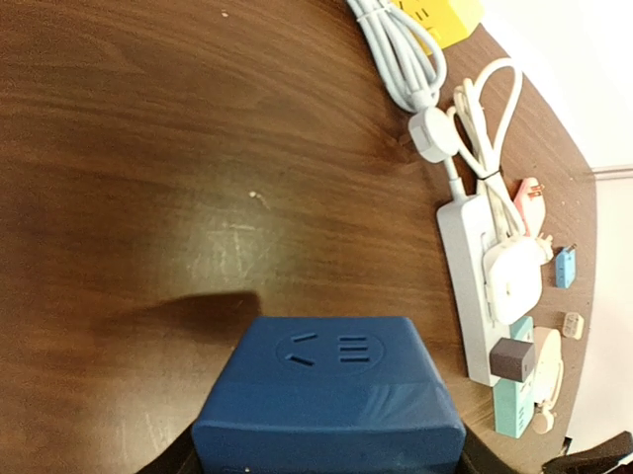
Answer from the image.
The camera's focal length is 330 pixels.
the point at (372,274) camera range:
21.4 centimetres.
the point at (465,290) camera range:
25.1 centimetres.
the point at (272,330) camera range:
10.2 centimetres.
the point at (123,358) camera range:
13.2 centimetres.
